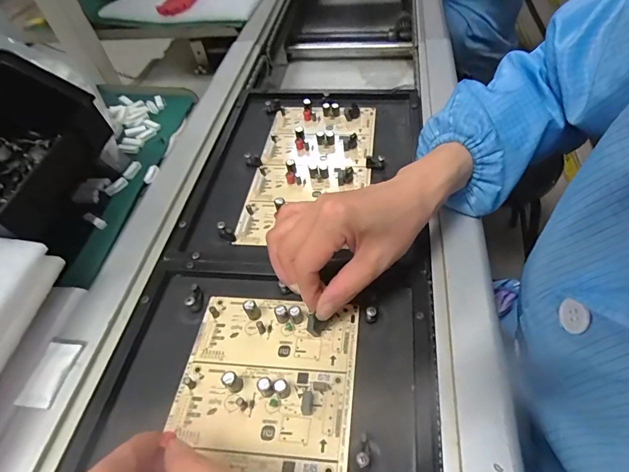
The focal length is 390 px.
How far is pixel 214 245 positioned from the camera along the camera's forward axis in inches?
14.60

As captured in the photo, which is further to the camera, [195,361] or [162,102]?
[162,102]

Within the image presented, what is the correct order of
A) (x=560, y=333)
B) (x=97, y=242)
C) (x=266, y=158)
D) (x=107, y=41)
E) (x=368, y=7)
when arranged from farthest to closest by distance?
(x=368, y=7)
(x=107, y=41)
(x=266, y=158)
(x=97, y=242)
(x=560, y=333)

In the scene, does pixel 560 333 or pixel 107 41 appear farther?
pixel 107 41

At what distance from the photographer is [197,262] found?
0.35 metres

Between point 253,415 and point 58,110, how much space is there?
0.33 m

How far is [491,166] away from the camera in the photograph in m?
0.31

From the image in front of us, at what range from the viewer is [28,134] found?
411mm

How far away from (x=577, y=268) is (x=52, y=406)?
35.9cm

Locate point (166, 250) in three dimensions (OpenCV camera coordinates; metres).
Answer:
(-0.134, 0.013, 0.366)

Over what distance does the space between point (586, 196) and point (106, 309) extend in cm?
36.0

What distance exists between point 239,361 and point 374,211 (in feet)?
0.50

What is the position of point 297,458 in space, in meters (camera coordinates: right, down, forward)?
(-0.010, 0.144, 0.253)

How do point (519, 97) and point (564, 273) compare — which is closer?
point (564, 273)

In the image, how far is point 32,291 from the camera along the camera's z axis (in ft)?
0.97

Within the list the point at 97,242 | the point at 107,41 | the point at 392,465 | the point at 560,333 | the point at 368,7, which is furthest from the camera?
the point at 368,7

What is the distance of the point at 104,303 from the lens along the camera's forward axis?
0.34 m

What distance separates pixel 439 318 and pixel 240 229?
0.668ft

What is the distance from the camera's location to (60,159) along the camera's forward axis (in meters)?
0.35

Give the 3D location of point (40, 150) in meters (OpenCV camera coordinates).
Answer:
(-0.256, -0.081, 0.388)

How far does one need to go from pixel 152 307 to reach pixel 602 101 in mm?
383

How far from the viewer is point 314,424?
0.26m

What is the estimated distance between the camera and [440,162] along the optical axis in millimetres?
301
